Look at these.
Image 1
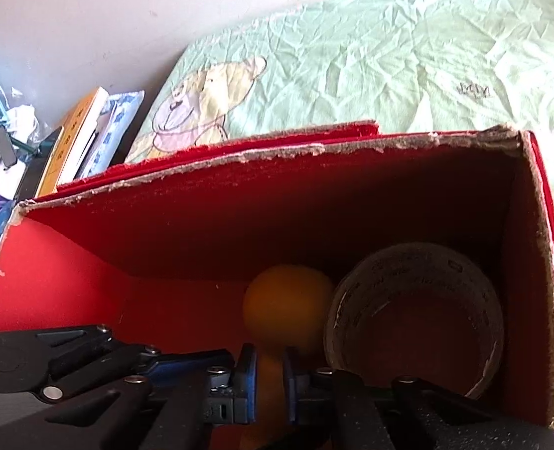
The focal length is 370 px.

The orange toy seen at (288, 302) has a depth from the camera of 18.2 cm.
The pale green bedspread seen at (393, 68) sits 31.9 cm from the camera.
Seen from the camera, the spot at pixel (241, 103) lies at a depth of 37.9 cm.
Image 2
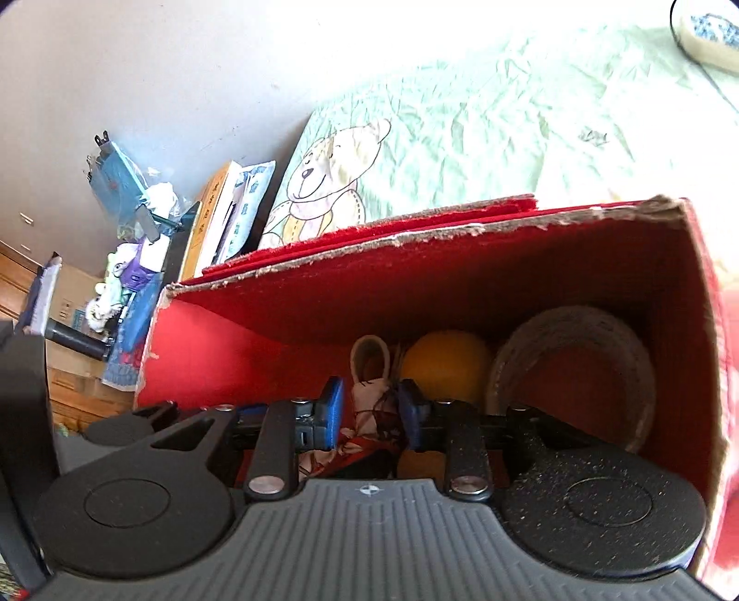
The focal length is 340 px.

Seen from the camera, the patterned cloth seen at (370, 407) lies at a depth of 19.0 cm.
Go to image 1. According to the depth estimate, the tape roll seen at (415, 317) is 19.8 cm from the camera.
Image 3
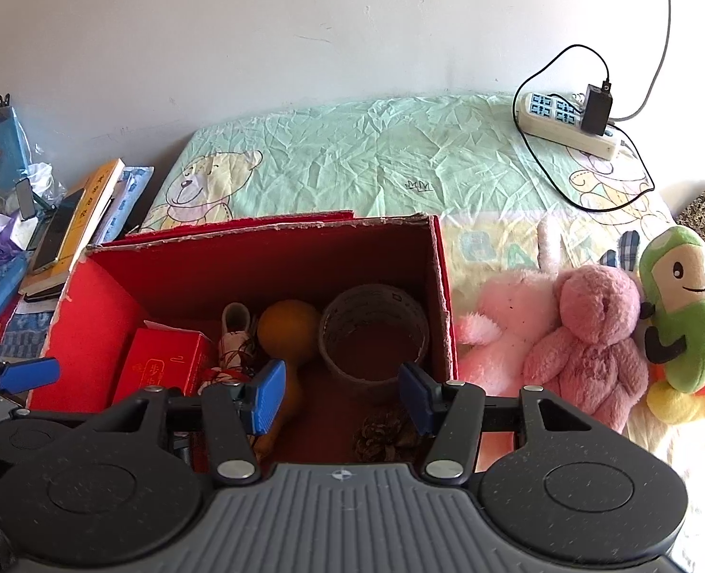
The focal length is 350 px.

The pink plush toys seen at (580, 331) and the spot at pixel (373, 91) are 49.9 cm apart.
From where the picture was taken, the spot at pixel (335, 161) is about 45.7 cm away.
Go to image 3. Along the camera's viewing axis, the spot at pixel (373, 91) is 53.1 cm out.
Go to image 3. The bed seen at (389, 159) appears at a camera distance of 44.5 cm.
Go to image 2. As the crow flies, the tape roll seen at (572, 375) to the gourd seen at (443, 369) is 8.2 cm.
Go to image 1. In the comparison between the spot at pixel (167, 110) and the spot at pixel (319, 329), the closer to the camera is the spot at pixel (319, 329).
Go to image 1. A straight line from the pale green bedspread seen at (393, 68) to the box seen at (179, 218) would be 25.3 cm long.
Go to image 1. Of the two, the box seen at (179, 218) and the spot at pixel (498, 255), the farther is the box seen at (179, 218).
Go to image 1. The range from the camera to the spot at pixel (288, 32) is 42.7 cm.
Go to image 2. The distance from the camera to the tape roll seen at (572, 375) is 17.4 cm.
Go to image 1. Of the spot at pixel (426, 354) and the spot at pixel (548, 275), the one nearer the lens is the spot at pixel (548, 275).
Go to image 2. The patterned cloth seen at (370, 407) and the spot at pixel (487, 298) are 9.1 cm apart.
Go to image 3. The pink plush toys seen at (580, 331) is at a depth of 19.7 cm.
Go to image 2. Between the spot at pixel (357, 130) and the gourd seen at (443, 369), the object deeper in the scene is the spot at pixel (357, 130).
